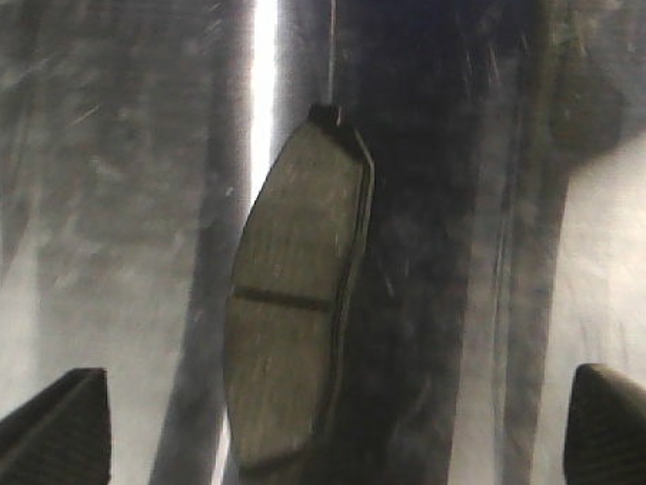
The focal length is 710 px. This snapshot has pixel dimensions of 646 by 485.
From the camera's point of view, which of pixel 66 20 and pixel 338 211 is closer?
pixel 338 211

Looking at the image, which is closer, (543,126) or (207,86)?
(543,126)

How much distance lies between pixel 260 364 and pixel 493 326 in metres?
0.071

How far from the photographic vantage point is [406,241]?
0.218 metres

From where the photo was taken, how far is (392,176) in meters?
0.220

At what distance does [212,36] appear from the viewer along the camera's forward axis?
0.232m

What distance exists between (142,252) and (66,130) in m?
0.049

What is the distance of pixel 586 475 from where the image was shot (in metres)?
0.107

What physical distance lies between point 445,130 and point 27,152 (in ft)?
0.459

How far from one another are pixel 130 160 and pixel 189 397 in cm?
8.0

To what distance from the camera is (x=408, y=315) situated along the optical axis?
0.216m

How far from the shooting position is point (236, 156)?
0.749 ft

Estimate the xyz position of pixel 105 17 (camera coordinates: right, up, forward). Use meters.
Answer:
(-0.073, 0.076, 0.241)

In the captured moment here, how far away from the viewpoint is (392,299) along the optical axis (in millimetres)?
217

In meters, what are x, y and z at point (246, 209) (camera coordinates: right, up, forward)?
(-0.025, 0.010, 0.226)

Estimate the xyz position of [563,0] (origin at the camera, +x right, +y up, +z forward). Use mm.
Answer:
(72, 73, 211)

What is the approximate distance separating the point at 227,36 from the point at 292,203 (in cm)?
6.0

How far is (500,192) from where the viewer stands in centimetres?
21.2

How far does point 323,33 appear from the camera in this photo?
226mm

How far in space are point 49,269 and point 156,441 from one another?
0.067 metres

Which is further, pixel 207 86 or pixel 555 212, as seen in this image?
pixel 207 86
